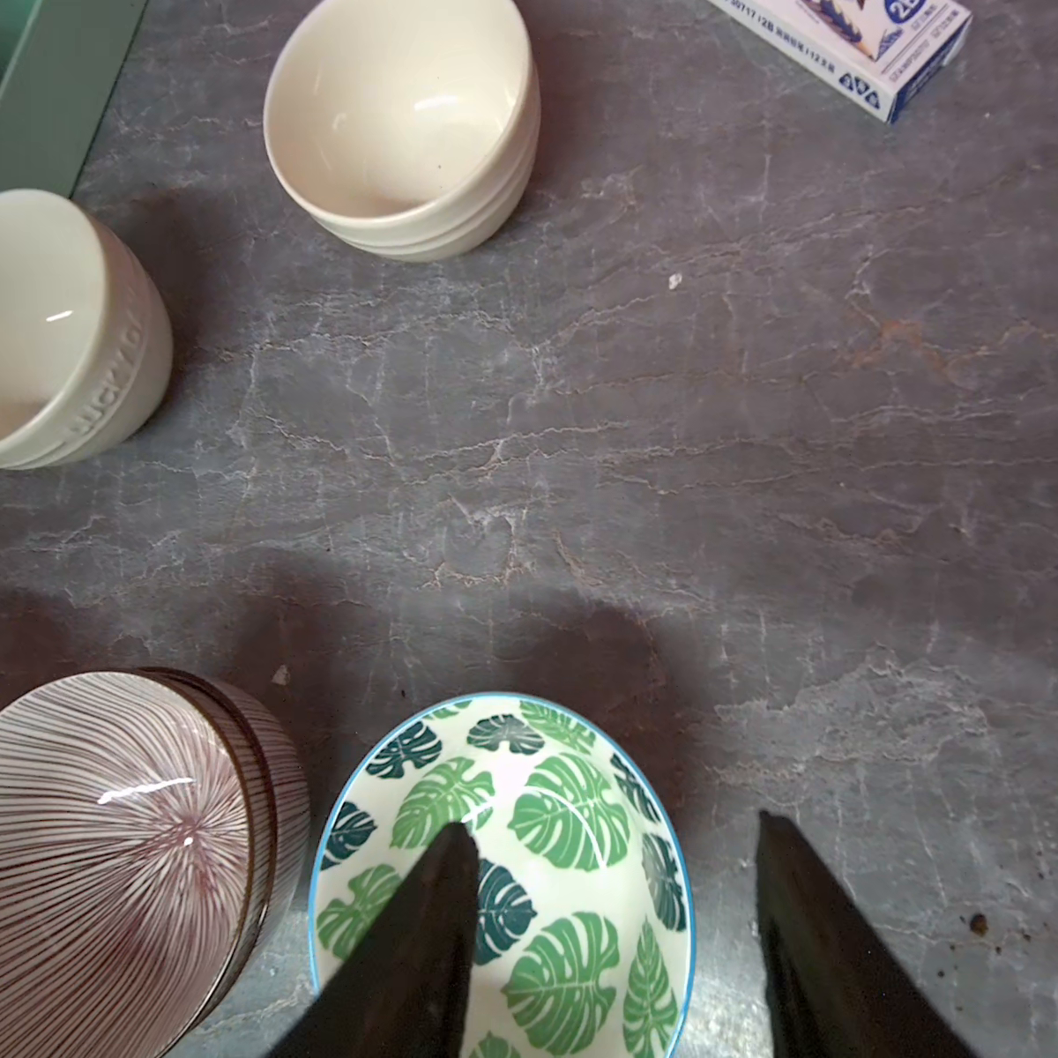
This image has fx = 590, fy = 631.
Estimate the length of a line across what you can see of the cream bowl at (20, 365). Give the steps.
Physical size ≈ 11.7 cm
Edge pixels: (22, 189), (22, 468)
Size in pixels = 468 - 189 = 279 px
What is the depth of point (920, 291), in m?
0.25
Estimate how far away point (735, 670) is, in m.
0.23
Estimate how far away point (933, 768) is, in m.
0.22
